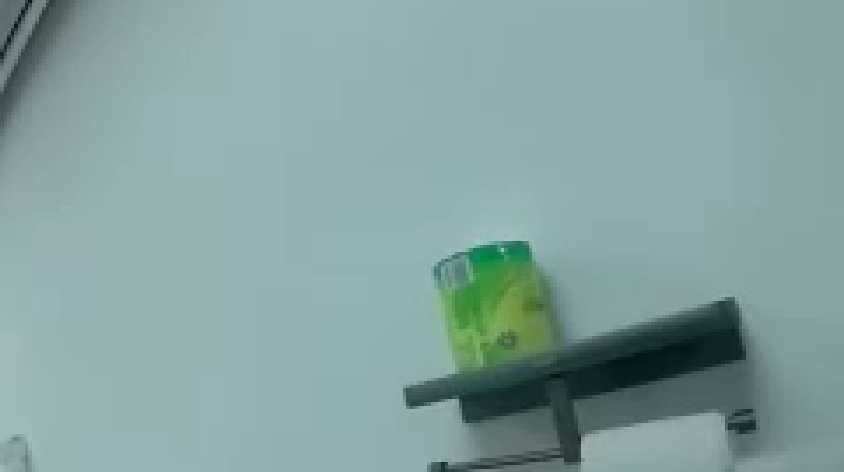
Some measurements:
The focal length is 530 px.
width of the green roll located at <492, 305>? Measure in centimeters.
9cm.
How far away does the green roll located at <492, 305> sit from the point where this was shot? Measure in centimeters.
44cm.
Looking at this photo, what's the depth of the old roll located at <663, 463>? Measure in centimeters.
36cm.
